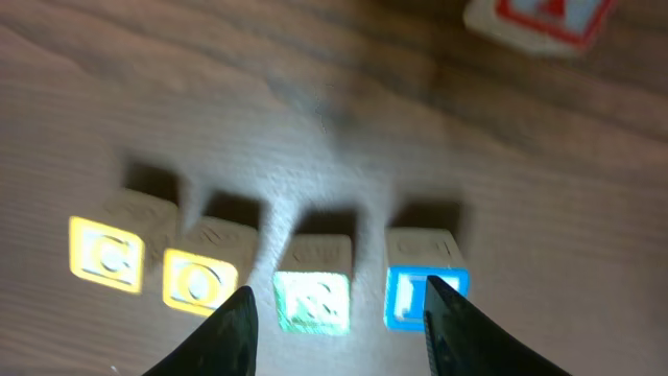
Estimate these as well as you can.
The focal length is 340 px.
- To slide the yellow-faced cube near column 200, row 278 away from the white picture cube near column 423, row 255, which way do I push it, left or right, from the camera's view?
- Left.
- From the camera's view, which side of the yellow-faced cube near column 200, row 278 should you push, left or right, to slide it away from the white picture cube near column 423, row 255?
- Right.
